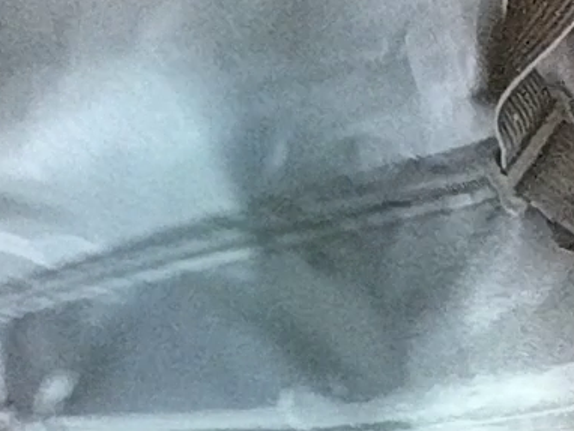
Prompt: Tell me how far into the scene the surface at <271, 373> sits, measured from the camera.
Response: Approx. 17.5 centimeters

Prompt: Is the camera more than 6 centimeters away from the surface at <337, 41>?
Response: Yes

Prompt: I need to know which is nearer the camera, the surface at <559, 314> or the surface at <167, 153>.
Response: The surface at <559, 314>

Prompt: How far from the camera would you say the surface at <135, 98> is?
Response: Approx. 15.8 centimeters

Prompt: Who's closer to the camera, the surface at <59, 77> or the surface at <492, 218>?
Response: The surface at <492, 218>

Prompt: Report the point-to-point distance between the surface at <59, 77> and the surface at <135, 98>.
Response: Approx. 3.2 centimeters

